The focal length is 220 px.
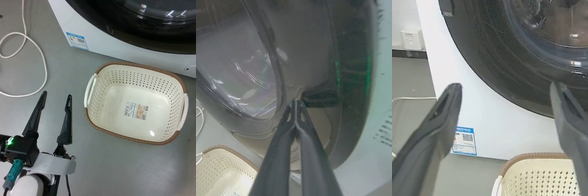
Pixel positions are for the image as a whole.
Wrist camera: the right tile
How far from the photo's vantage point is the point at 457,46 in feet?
1.305

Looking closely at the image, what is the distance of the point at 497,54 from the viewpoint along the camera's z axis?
394 millimetres

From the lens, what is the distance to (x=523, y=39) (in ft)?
1.350

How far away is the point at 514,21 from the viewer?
1.301 ft

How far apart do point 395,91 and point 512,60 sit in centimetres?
72.0

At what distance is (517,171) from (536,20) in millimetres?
318

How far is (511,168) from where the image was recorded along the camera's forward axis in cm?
47.6

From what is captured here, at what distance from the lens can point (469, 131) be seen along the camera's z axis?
1.913 ft

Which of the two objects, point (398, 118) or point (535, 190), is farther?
point (398, 118)

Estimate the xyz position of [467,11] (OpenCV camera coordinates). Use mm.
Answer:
(-36, -139, 355)

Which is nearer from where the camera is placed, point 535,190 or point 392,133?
point 535,190

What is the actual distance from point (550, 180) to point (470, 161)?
0.805 feet

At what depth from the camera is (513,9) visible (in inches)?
15.21

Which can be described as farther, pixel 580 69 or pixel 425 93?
pixel 425 93

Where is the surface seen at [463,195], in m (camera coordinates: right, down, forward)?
(-0.064, 0.246, 0.599)

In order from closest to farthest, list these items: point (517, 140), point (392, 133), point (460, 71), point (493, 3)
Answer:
point (493, 3), point (460, 71), point (517, 140), point (392, 133)

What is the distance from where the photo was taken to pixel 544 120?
50.3 centimetres

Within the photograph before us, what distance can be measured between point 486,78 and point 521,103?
8.4 centimetres

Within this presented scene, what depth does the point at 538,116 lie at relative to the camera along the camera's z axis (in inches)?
19.67

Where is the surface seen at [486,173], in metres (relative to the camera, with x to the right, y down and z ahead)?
(-0.007, 0.206, 0.640)

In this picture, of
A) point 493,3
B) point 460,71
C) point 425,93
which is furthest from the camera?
point 425,93

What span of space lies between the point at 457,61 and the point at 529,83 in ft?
0.502

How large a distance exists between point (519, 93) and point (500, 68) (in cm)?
6.1
